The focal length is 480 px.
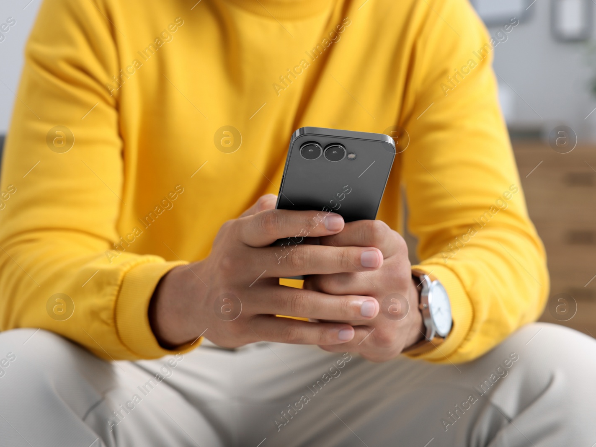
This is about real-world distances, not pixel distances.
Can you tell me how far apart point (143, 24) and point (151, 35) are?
19 millimetres

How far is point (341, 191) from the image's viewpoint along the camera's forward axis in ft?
1.33

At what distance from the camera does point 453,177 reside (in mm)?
673

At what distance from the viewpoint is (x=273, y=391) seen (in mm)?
611

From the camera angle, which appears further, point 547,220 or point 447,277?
point 547,220

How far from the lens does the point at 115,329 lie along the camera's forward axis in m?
0.51

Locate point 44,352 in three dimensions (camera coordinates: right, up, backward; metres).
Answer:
(-0.25, -0.13, -0.48)

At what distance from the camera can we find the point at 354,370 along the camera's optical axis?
600mm

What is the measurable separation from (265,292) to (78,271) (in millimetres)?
230

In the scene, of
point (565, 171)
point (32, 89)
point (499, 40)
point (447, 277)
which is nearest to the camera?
point (447, 277)

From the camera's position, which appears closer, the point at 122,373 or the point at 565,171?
the point at 122,373

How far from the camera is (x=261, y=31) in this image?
708mm

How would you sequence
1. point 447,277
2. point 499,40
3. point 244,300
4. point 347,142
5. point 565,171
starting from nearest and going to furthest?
1. point 347,142
2. point 244,300
3. point 447,277
4. point 565,171
5. point 499,40

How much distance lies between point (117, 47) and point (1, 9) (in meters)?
0.93

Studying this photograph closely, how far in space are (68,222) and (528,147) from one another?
149cm

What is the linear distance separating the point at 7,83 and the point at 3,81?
13mm

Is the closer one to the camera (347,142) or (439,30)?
(347,142)

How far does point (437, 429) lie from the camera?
52 cm

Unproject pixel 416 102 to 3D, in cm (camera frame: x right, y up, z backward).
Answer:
(19, 19, -75)

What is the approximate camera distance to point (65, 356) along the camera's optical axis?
1.59 ft

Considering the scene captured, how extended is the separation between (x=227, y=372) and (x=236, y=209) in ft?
0.74

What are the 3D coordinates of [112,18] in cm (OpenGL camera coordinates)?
(-26, 28, -68)

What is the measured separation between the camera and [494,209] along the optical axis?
0.65 meters
